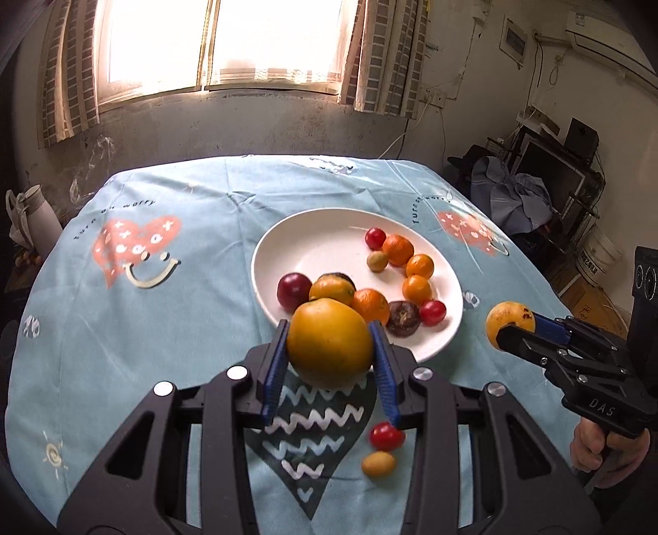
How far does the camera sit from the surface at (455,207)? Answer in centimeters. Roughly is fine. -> Depth: 50 cm.
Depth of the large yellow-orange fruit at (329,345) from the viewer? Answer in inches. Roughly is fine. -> The depth is 4 in.
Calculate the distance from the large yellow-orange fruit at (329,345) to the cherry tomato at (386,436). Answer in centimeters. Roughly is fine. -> Estimated: 14 cm.
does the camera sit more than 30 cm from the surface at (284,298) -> No
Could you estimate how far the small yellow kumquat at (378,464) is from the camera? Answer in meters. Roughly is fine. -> 0.15 m.
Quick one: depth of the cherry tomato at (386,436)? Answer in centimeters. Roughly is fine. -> The camera is 17 cm from the cherry tomato at (386,436).
